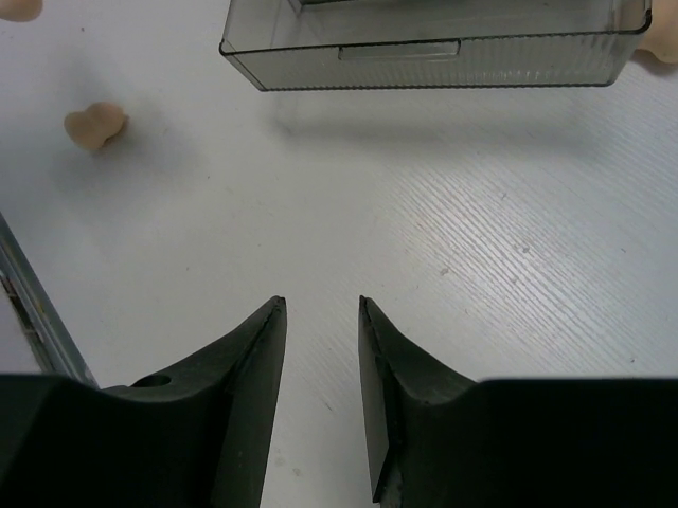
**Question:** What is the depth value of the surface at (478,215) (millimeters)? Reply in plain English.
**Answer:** That's 295 mm.

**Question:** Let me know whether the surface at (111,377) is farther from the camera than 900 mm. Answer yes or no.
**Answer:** No.

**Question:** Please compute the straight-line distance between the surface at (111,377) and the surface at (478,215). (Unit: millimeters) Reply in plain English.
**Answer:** Straight line: 339 mm.

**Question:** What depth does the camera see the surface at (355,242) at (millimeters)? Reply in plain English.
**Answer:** About 320 mm from the camera.

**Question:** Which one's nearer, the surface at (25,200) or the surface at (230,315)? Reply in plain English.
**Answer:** Pretty sure it's the surface at (230,315).

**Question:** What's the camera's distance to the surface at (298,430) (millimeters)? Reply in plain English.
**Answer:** Approximately 306 mm.

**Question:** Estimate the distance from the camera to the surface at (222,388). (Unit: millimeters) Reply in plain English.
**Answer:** It's 72 mm away.

